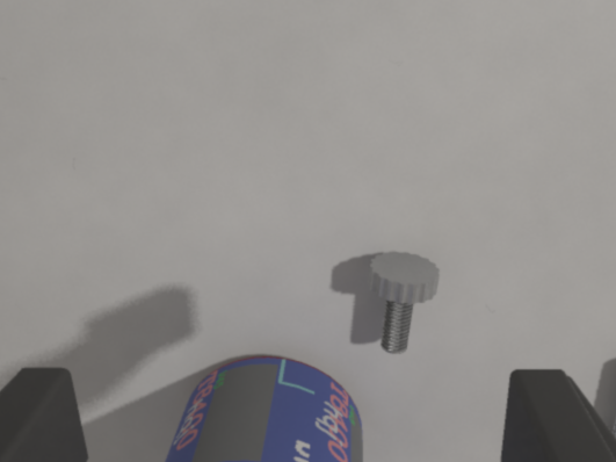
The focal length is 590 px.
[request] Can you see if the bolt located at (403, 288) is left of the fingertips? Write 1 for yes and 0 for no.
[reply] 0
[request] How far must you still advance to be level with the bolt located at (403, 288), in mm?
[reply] 88 millimetres
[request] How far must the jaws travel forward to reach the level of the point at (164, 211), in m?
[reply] 0.113 metres
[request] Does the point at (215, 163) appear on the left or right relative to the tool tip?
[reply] Left
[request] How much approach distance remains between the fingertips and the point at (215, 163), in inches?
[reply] 4.4 inches
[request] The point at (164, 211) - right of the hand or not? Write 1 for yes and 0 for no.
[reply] 0
